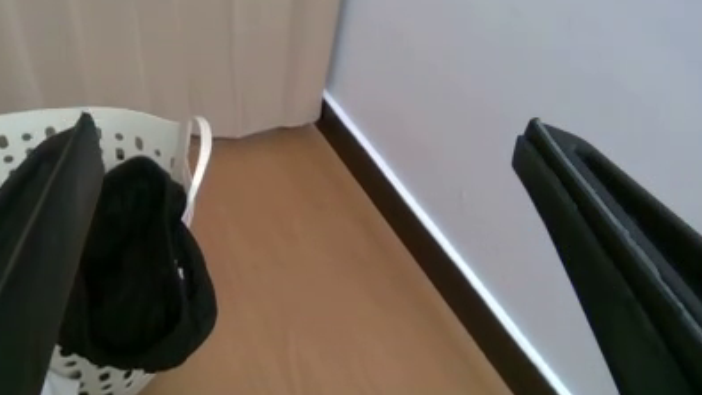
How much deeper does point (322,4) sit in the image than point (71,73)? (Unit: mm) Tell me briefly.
Point (322,4) is farther by 154 mm.

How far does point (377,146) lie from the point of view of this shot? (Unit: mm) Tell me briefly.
Estimated at 1177 mm.

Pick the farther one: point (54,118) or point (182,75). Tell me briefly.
Point (182,75) is further.

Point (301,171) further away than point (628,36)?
yes

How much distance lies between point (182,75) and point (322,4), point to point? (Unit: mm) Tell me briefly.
Roughly 308 mm in a straight line.

